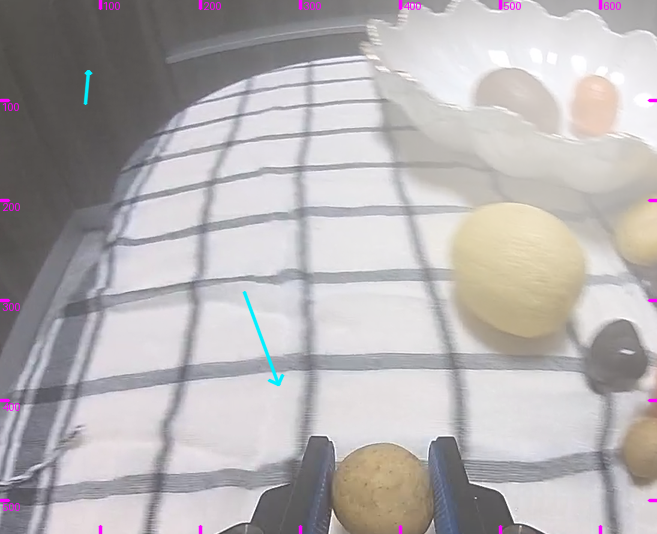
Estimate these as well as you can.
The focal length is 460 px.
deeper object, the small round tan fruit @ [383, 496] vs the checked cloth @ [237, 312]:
checked cloth
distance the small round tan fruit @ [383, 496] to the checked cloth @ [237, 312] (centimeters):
14
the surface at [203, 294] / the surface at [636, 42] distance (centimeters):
43
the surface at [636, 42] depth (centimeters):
33
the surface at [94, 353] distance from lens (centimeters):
21
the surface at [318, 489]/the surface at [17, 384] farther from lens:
surface at [17, 384]
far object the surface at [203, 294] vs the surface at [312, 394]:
surface at [203, 294]
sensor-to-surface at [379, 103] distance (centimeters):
38
